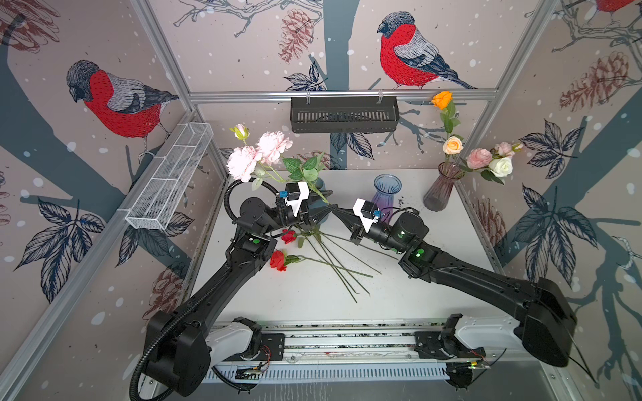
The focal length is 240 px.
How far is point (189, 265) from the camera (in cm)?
97.5
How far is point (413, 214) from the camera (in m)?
0.556
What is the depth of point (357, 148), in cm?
120.5
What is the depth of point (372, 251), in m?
0.960
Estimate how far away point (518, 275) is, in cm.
86.8
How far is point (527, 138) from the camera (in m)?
0.820
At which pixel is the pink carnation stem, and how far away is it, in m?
(479, 158), 0.829 m
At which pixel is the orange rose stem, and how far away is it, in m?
(442, 99), 0.905 m
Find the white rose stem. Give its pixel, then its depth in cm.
(499, 168), 66.8 cm
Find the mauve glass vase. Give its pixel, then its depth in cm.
(436, 198), 106.2 cm
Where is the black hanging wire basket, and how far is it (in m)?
(322, 116), 1.096 m
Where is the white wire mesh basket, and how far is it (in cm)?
(187, 144), 91.9 cm
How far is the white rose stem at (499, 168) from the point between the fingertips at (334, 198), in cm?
46.3
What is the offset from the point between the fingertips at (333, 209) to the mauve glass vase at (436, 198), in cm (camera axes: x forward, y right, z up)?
40.8, 45.6, 2.0
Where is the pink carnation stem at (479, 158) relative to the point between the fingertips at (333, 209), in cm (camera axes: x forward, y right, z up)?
17.5, 50.2, 16.2
